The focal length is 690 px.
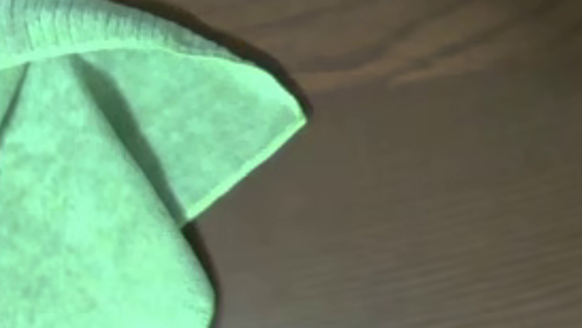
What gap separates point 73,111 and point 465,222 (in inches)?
8.72

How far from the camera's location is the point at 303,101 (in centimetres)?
39.8

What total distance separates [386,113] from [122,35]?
0.151 metres

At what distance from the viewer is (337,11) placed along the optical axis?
1.331 feet

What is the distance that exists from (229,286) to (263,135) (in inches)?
3.36

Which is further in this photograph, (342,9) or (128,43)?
(342,9)

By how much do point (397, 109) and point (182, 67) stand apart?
0.410ft

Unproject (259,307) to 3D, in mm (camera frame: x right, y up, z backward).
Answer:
(-17, -78, -379)

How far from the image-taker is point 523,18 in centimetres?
39.6

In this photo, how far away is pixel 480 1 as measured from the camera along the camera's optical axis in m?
0.400

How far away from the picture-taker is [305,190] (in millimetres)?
388

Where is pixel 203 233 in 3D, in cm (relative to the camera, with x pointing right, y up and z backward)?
(-4.7, -3.8, -38.9)

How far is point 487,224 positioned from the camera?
0.377 meters

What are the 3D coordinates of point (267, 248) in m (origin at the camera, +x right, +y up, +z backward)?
(-0.012, -0.046, -0.385)

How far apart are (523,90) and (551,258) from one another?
9.6 centimetres

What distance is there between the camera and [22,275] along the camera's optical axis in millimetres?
389

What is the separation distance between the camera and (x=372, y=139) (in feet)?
1.281

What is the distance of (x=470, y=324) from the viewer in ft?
1.209

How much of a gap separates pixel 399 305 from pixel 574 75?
0.544 feet
